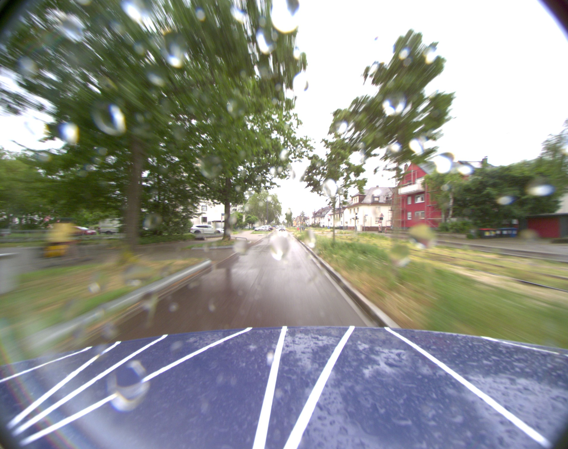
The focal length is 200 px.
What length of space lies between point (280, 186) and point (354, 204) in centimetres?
3977

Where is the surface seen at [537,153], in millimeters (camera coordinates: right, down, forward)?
(17634, -5090, 13916)

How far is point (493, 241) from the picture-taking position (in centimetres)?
1928

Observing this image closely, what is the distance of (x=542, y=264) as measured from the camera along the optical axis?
8.11 meters

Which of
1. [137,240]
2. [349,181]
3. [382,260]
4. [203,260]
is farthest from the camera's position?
[137,240]

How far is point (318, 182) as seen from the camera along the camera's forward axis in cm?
1093

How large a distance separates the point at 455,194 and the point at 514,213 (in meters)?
5.12

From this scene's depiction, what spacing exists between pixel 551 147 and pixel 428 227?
19.2 m

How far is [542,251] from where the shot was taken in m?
12.7

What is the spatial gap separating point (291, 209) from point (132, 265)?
55032 millimetres

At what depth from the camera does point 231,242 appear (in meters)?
15.7

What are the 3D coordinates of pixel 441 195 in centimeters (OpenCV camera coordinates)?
(1757, -347, 2243)

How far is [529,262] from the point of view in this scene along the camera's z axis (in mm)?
8525

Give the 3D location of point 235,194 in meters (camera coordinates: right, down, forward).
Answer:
(-3.79, -2.45, 15.08)

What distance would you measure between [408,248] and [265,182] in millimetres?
12119

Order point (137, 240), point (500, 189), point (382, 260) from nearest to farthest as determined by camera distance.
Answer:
1. point (382, 260)
2. point (137, 240)
3. point (500, 189)

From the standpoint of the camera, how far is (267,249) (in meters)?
14.6

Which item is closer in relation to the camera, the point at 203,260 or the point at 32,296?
the point at 32,296

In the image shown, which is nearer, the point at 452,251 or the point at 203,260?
the point at 203,260

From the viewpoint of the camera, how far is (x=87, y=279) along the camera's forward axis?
16.5 feet

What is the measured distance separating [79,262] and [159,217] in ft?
25.5

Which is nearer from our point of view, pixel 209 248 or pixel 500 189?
pixel 209 248

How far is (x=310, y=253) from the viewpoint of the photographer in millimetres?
11199
